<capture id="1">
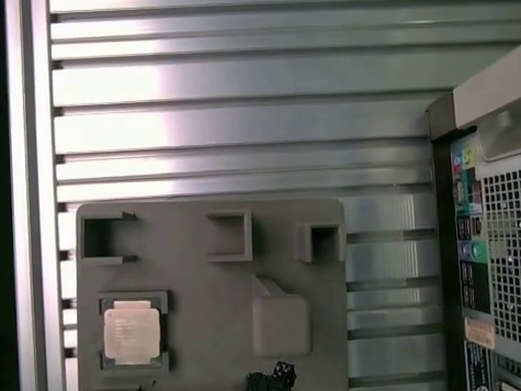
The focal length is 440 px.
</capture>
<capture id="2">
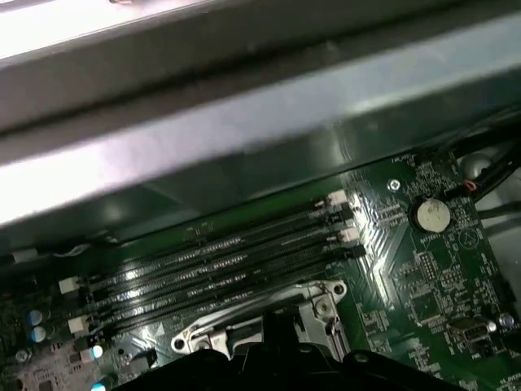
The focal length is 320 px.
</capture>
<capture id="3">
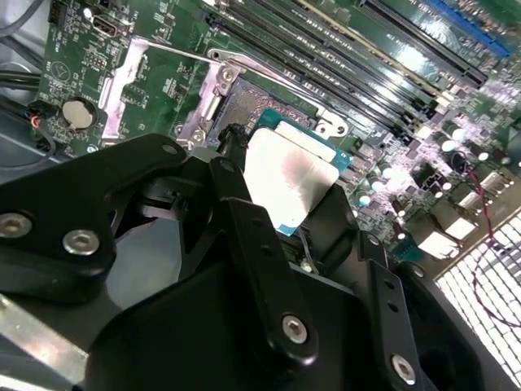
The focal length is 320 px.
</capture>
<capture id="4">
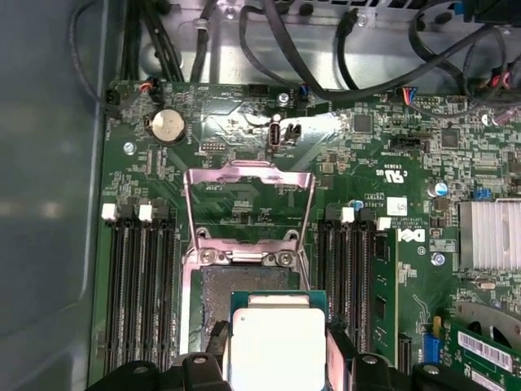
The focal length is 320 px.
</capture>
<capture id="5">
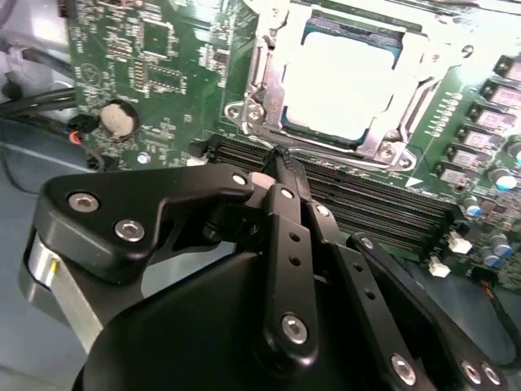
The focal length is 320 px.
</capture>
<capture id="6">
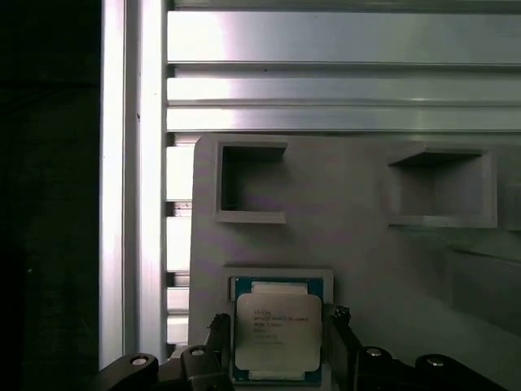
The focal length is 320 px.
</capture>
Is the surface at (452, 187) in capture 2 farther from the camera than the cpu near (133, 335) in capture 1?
no
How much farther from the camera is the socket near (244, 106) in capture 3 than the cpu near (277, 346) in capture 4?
2.6 inches
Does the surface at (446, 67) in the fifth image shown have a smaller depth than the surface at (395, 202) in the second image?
yes
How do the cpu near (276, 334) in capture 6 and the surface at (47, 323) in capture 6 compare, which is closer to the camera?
the cpu near (276, 334) in capture 6
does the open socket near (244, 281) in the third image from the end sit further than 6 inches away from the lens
yes
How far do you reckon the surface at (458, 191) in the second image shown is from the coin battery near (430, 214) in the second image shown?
0.9 inches
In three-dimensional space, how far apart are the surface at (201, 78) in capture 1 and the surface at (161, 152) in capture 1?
2.8 inches
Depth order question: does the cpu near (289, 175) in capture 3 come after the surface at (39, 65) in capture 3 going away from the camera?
no
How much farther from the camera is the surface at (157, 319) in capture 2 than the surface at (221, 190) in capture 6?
1.6 inches
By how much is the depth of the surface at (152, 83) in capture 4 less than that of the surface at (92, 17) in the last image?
32.7 inches
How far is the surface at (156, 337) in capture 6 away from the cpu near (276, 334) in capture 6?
2.8 inches
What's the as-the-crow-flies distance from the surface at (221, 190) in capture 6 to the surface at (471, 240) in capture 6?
5.7 inches
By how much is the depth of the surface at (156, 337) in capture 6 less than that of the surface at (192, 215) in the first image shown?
6.7 inches
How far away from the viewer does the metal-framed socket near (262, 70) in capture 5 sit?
6.0 inches
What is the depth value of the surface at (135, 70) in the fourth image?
8.6 inches
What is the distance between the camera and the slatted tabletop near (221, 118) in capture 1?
14.5 inches
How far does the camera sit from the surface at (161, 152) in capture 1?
14.3 inches
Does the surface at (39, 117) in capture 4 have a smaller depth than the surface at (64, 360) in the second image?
yes
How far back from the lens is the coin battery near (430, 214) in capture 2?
7.3 inches
